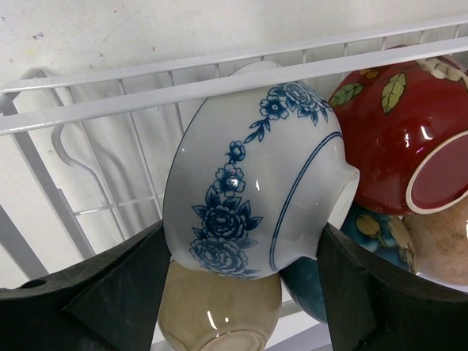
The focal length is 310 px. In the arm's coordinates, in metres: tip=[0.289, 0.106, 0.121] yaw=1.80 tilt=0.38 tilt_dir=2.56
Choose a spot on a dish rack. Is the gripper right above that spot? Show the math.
Dish rack: at (95, 135)
Going straight down, the gripper lands at: (242, 227)
Gap right in the picture ≈ -0.079 m
Gap up in the picture ≈ 0.006 m
Picture right, in the arm's axes = (cos(yaw), sin(yaw)) = (cos(1.80), sin(1.80)) = (-0.227, 0.974)
Picture up, in the arm's axes = (-sin(yaw), cos(yaw)) = (-0.974, -0.227)
Move = gap right × picture right + gap up × picture up = -0.079 × (-0.227, 0.974) + 0.006 × (-0.974, -0.227) = (0.012, -0.078) m
Target = tip + move = (0.289, 0.106) + (0.012, -0.078) = (0.301, 0.028) m
Length of the move = √(0.012² + (-0.078)²) = 0.079 m
Lined up (within 0.02 m)? 0.079 ≥ 0.02, so no
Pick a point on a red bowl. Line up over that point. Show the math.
Red bowl: at (417, 119)
Going straight down, the gripper lands at: (242, 227)
Gap right in the picture ≈ 0.097 m
Gap up in the picture ≈ 0.038 m
Picture right, in the arm's axes = (cos(yaw), sin(yaw)) = (cos(1.80), sin(1.80)) = (-0.227, 0.974)
Picture up, in the arm's axes = (-sin(yaw), cos(yaw)) = (-0.974, -0.227)
Move = gap right × picture right + gap up × picture up = 0.097 × (-0.227, 0.974) + 0.038 × (-0.974, -0.227) = (-0.059, 0.086) m
Target = tip + move = (0.289, 0.106) + (-0.059, 0.086) = (0.230, 0.192) m
Length of the move = √((-0.059)² + 0.086²) = 0.104 m
Already lined up (within 0.02 m)? 0.104 ≥ 0.02, so no
